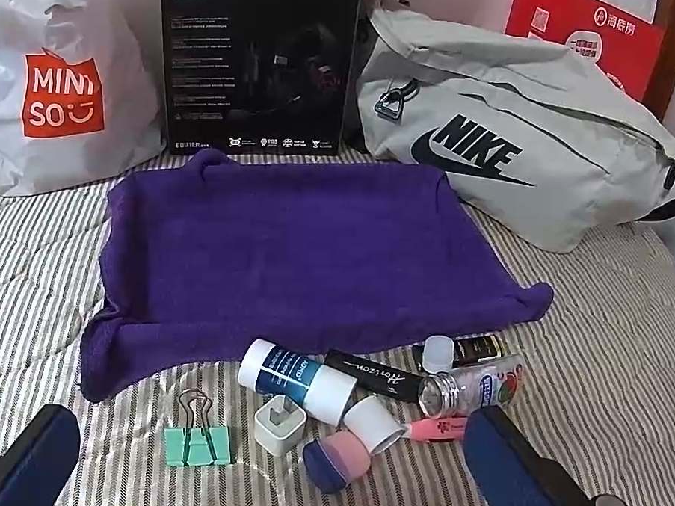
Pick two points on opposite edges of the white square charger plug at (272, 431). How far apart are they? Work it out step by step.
Actual size ≈ 3.5 cm
Endpoints: (259, 445), (298, 407)
Size in pixels = √((298 - 259)² + (445 - 407)²) = 54 px
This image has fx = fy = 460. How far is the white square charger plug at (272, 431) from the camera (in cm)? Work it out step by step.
Depth = focal length × actual size / size in pixels = 460 × 3.5 / 54 = 29.8 cm
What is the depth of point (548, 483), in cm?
7.1
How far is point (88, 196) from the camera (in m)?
0.477
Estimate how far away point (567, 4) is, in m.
0.399
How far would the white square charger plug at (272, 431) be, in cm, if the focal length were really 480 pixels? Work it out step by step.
Depth = focal length × actual size / size in pixels = 480 × 3.5 / 54 = 31.1 cm
